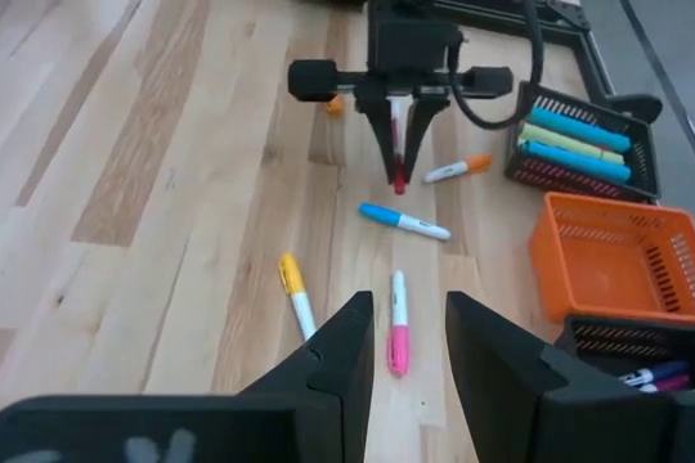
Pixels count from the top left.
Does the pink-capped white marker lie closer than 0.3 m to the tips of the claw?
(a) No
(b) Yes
b
